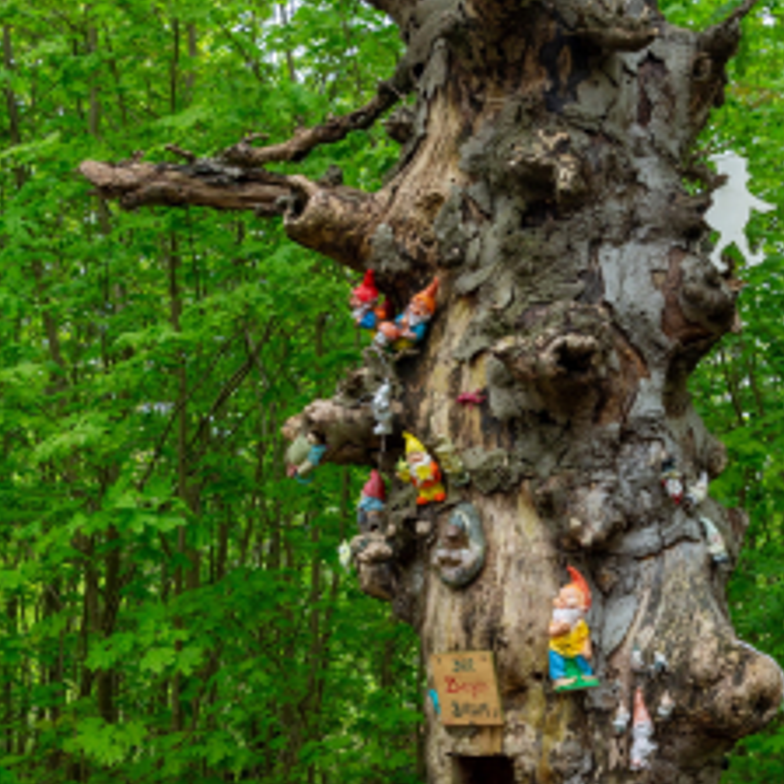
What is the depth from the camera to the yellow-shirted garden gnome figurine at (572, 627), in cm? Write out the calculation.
Opposite edges: (570, 563), (577, 689)
True size parallel to the image plane: about 38.6 cm
Apparent size = sqrt((577 - 570)^2 + (689 - 563)^2) = 126 px
Focal length: about 1360 px
Depth = focal length * true size / apparent size = 1360 * 38.6 / 126 = 416.6 cm
